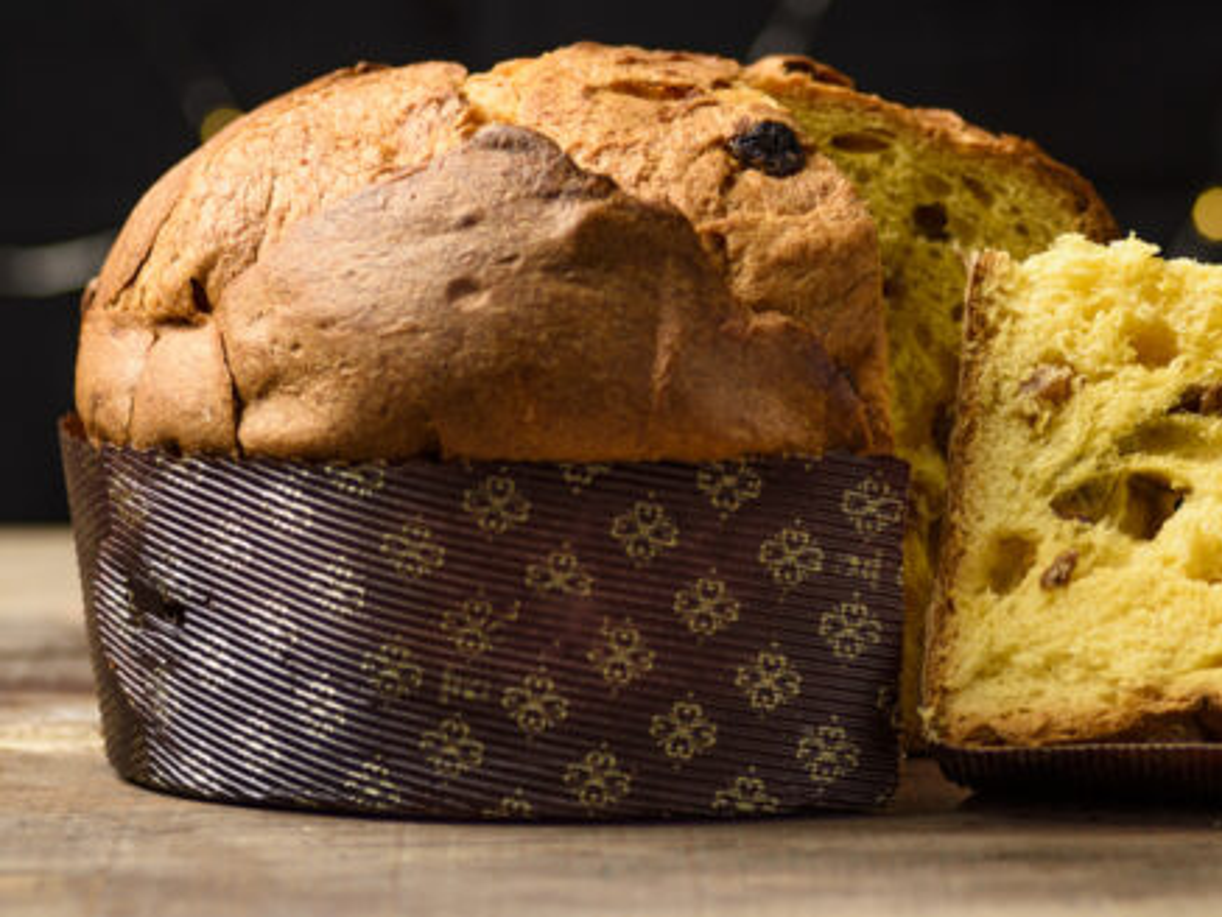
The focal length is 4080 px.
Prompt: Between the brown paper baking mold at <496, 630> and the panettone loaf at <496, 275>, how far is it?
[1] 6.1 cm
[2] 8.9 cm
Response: 1

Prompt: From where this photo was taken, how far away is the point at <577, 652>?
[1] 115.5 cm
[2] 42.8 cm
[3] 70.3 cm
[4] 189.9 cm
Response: 3

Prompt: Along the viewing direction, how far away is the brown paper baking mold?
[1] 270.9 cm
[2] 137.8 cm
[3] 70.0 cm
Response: 3

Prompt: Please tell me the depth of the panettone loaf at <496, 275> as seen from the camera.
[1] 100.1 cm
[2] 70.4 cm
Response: 2

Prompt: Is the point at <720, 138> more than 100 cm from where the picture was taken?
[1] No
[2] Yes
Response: 1

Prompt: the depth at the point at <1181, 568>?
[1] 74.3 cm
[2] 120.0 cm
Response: 1

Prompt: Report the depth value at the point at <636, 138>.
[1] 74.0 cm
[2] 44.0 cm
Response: 1

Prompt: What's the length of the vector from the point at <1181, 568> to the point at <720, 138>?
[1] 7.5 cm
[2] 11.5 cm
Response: 2

